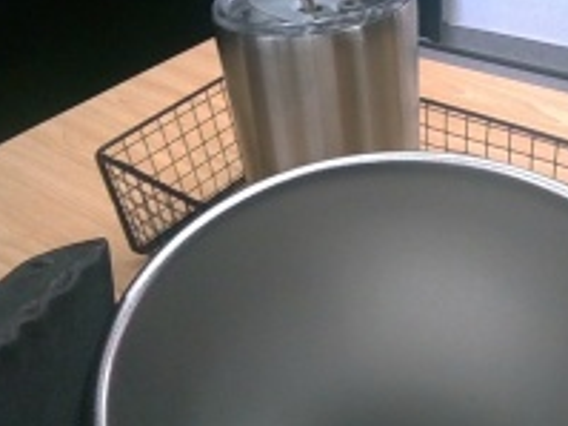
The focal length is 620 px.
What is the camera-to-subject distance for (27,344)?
0.070 metres

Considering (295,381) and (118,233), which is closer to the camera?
(295,381)

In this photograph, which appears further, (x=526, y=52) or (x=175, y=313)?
(x=526, y=52)

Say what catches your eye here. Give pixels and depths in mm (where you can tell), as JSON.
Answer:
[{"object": "lidded steel tumbler", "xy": [323, 67], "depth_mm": 240}, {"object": "black wire basket", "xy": [164, 170]}, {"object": "open steel cup", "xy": [406, 318], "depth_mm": 110}]

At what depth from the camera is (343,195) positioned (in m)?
0.103

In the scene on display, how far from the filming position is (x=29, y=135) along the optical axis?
55.6 cm

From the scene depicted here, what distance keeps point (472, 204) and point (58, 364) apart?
0.065 metres

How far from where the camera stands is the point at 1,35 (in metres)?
1.117

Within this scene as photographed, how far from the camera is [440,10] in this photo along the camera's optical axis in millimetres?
1997

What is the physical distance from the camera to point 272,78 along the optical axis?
0.811 feet

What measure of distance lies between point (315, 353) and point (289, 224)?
0.025 metres

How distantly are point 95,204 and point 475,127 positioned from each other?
0.951 ft

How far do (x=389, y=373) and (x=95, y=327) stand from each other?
0.180 feet

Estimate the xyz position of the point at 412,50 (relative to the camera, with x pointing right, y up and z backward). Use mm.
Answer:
(55, 69, -263)

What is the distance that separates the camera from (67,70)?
122.6 cm

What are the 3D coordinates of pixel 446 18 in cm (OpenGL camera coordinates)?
(54.0, 63.9, -202.2)

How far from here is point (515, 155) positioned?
1.429ft

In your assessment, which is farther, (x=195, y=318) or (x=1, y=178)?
(x=1, y=178)
